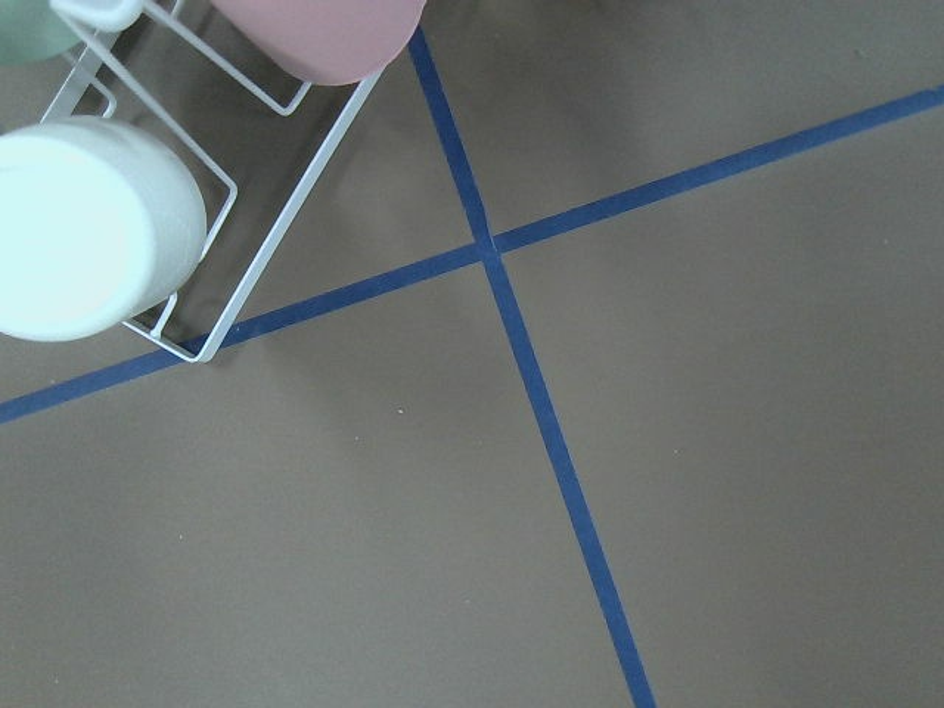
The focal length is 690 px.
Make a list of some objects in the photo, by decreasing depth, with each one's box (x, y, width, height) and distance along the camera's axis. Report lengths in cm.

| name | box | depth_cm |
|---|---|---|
| pink cup | [211, 0, 214, 86] | 25.8 |
| light green cup | [0, 0, 78, 65] | 25.3 |
| white cup | [0, 117, 206, 224] | 18.9 |

